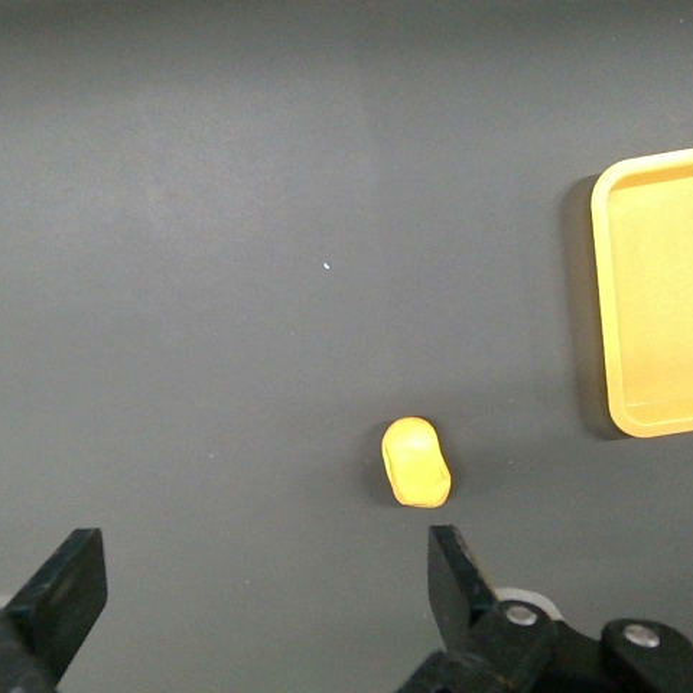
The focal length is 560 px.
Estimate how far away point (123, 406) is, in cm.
57.5
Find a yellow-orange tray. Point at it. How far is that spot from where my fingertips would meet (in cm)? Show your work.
Where the fingertips would meet: pixel (268, 564), depth ≈ 16.4 cm
Yellow-orange tray: pixel (676, 215), depth ≈ 53.2 cm
Forward = object depth - fingertip depth = 53.2 - 16.4 = 36.8 cm
Right of the fingertips ≈ 36.8 cm
Down from the fingertips ≈ -19.4 cm
Straight-line distance = √(forward² + right² + down²) = √(36.8² + 36.8² + (-19.4)²) = 55.5 cm
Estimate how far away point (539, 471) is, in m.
0.58
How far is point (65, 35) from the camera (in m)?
0.52
